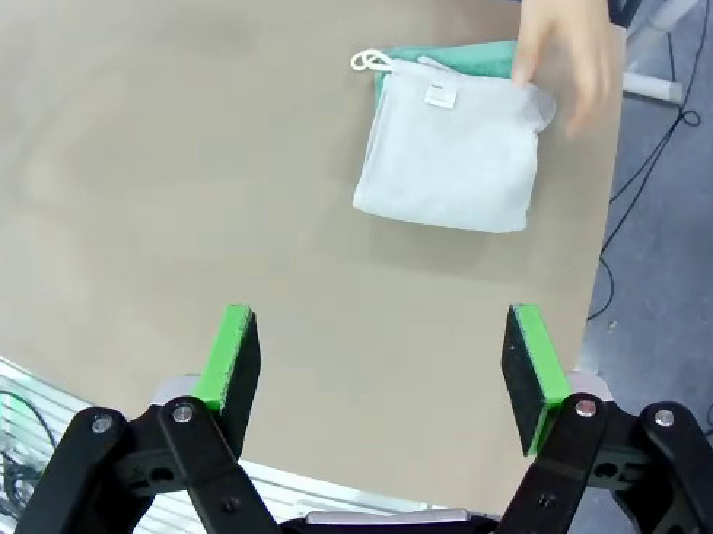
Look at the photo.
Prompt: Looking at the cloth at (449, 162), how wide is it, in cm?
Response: Somewhere near 16.8 cm.

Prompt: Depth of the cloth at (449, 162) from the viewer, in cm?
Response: Depth: 51.0 cm.

